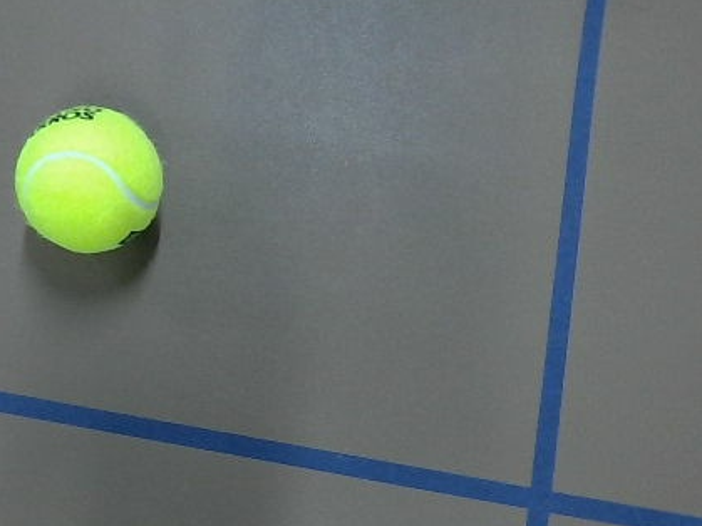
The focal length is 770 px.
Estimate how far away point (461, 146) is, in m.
0.397
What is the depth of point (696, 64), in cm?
39.9
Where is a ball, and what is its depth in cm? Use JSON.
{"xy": [87, 171], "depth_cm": 33.7}
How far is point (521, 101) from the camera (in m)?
0.400
